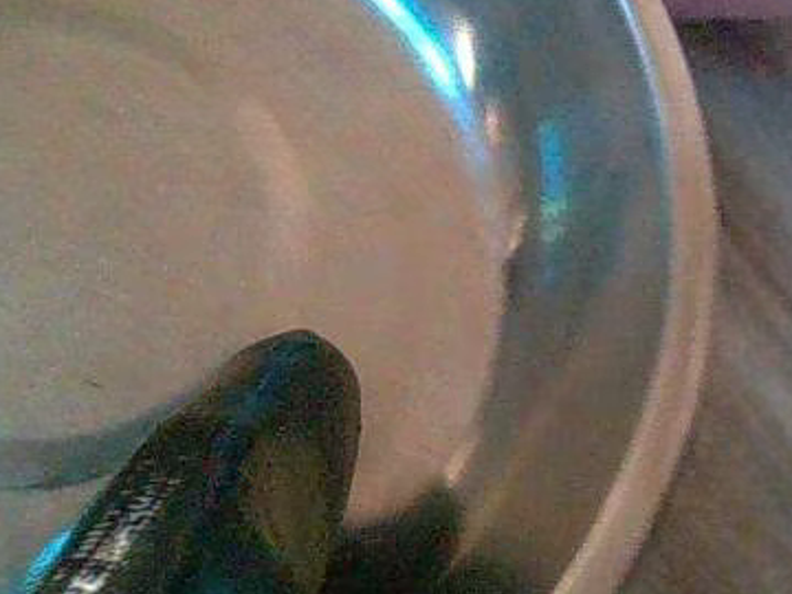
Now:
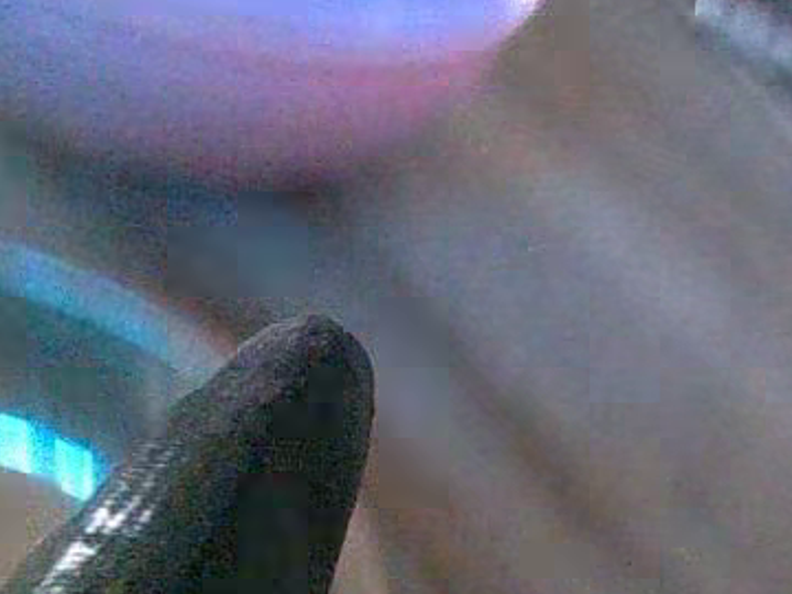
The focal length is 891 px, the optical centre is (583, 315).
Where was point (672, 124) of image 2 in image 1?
out of view
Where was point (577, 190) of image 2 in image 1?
out of view
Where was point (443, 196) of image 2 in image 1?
out of view
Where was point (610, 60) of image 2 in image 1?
out of view
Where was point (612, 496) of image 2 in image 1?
out of view
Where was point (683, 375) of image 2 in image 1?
out of view
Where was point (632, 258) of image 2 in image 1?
out of view
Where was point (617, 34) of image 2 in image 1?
out of view
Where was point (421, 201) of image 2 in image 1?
out of view
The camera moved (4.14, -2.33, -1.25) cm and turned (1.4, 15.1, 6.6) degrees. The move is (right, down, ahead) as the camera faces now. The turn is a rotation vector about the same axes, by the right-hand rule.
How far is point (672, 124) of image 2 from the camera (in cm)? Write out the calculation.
Same point in image 1: out of view, so can't triangulate
Depth by eye ≈ 28.8 cm
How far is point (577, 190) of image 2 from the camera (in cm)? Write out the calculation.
Same point in image 1: out of view, so can't triangulate
Depth by eye ≈ 24.4 cm
